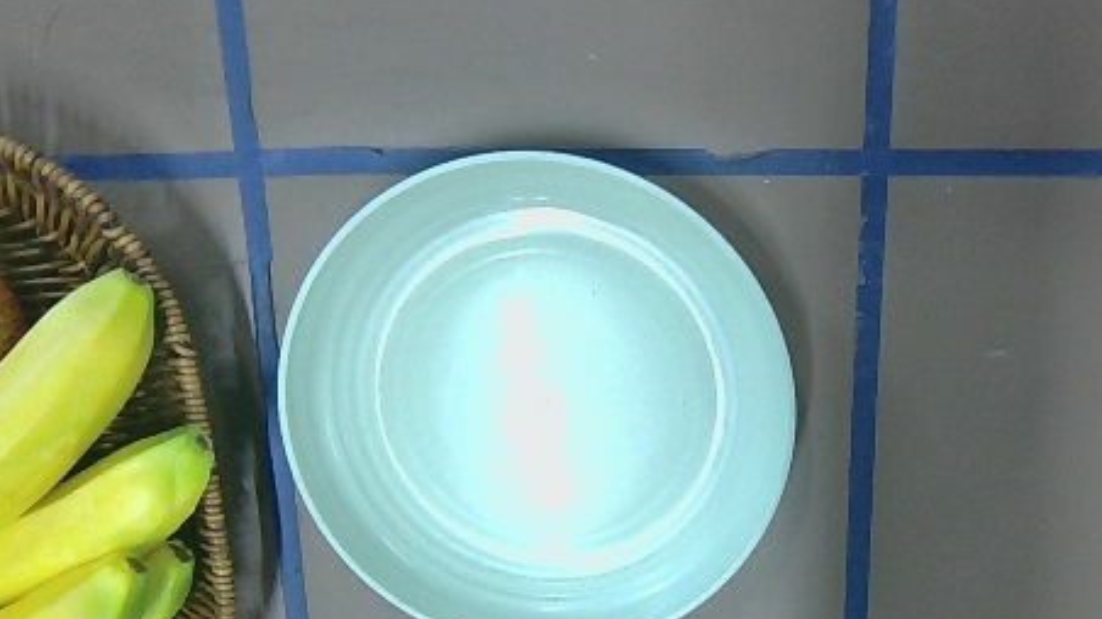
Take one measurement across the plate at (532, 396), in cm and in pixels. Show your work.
Physical span ≈ 19.6 cm
Edges: (279, 403), (796, 403)
Span in pixels = 796 - 279 = 517 px
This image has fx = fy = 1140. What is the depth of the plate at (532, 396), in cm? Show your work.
Distance = focal length * physical span / span in pixels = 1140 * 19.6 / 517 = 43.2 cm
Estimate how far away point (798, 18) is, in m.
0.414
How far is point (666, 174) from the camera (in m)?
0.431
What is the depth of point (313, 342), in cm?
43.1
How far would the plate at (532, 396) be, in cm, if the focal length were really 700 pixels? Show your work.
Distance = focal length * physical span / span in pixels = 700 * 19.6 / 517 = 26.5 cm
